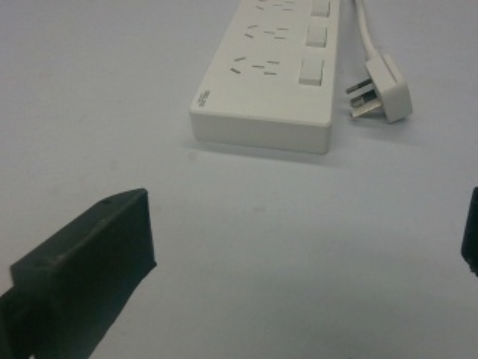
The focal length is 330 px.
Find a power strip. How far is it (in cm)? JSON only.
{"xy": [262, 105], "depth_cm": 19.5}
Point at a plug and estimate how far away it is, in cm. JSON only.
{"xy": [387, 96], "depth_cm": 19.7}
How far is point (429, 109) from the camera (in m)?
0.229
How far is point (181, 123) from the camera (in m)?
0.221
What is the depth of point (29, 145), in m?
0.209
